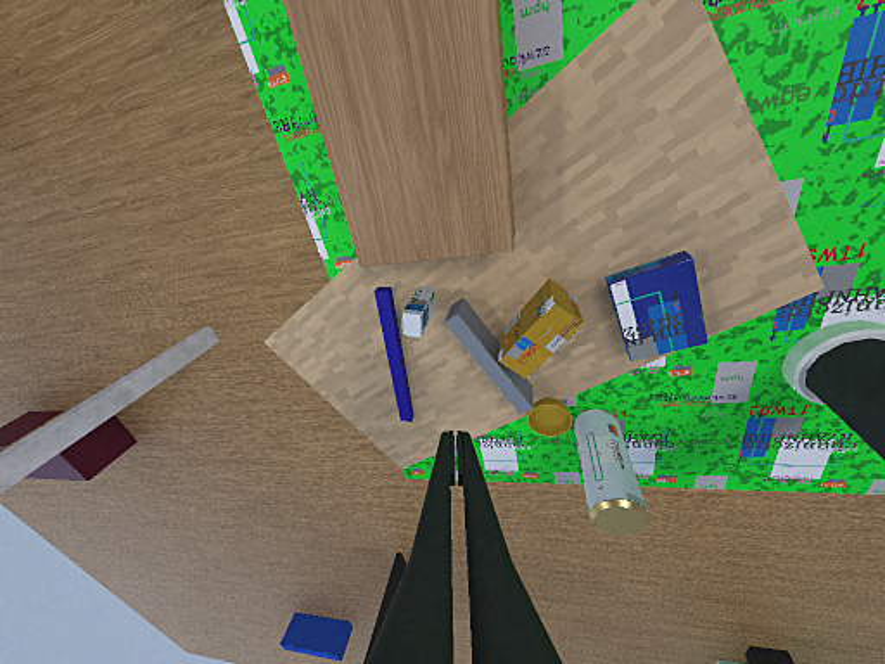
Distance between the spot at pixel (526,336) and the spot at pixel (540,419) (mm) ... 175 mm
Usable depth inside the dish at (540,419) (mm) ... 14 mm
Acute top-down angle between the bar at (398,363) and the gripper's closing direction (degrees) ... 85 degrees
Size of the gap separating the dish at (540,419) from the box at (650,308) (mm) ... 98 mm
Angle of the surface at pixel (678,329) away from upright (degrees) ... 90 degrees
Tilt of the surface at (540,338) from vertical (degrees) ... 90 degrees
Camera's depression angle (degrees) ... 58 degrees
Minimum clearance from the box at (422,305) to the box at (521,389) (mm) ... 19 mm
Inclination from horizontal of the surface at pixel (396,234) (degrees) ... 0 degrees
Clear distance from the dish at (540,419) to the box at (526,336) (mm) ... 77 mm
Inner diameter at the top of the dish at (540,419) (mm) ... 52 mm
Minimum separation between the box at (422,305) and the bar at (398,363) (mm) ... 31 mm
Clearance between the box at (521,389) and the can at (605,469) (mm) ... 71 mm
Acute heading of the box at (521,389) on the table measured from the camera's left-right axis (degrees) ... 51 degrees
